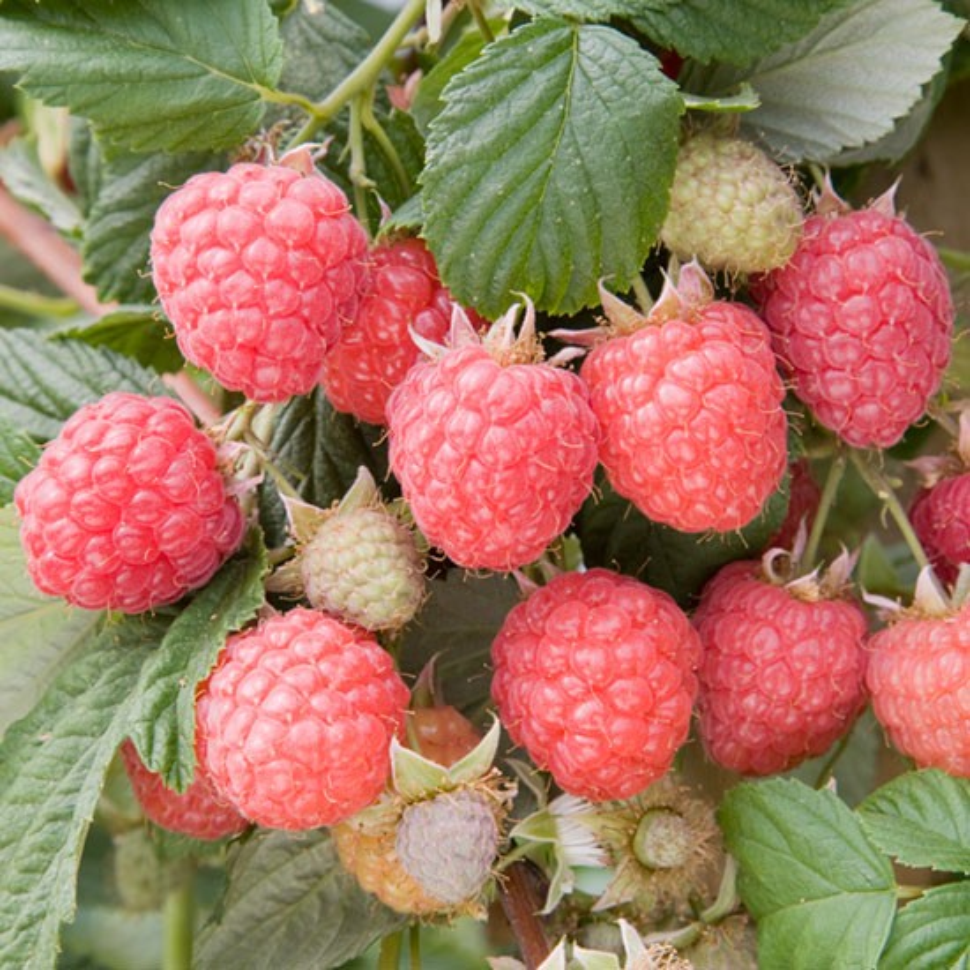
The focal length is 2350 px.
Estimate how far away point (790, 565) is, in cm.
25.9
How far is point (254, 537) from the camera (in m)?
0.251
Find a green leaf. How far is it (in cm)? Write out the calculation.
Location: (549, 166)
Edges: (482, 311), (612, 32)
Apparent span = √((612 - 482)² + (311 - 32)²) = 308 px
True span ≈ 3.1 cm
Distance from the camera = focal length · true span / apparent span = 2350 · 3.1 / 308 = 23.7 cm
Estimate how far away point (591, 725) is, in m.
0.238
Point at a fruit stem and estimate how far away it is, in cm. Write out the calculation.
Location: (889, 505)
Edges: (854, 448), (928, 565)
Apparent span = √((928 - 854)² + (565 - 448)²) = 138 px
True span ≈ 1.5 cm
Distance from the camera = focal length · true span / apparent span = 2350 · 1.5 / 138 = 25.5 cm
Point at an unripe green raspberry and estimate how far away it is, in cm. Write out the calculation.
Location: (731, 207)
Edges: (681, 145), (783, 263)
Apparent span = √((783 - 681)² + (263 - 145)²) = 156 px
True span ≈ 1.6 cm
Distance from the camera = focal length · true span / apparent span = 2350 · 1.6 / 156 = 24.1 cm
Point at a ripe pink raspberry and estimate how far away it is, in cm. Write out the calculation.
Location: (491, 448)
Edges: (466, 318), (505, 568)
Apparent span = √((505 - 466)² + (568 - 318)²) = 253 px
True span ≈ 2.4 cm
Distance from the camera = focal length · true span / apparent span = 2350 · 2.4 / 253 = 22.3 cm
